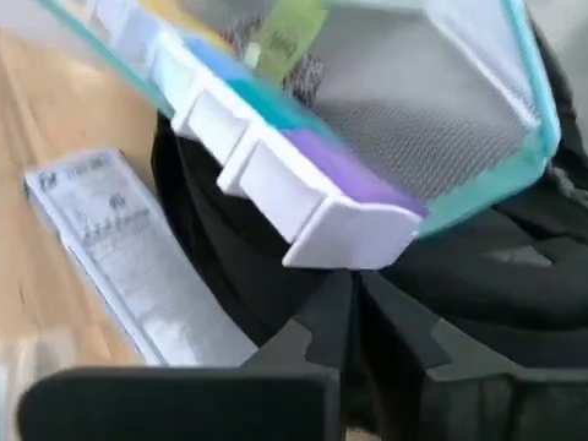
The depth of the printed white leaflet seen at 113,256 is 8.4 inches.
The spot at pixel 0,36 lies at roughly 11.1 inches from the camera.
As far as I can tell, the spot at pixel 442,358 is 2.3 inches from the camera.
Between the spot at pixel 54,119 and the spot at pixel 49,203, the lens is nearest to the spot at pixel 49,203.
Weighing the spot at pixel 54,292 against the spot at pixel 347,239 for camera distance, the nearer is the spot at pixel 347,239.
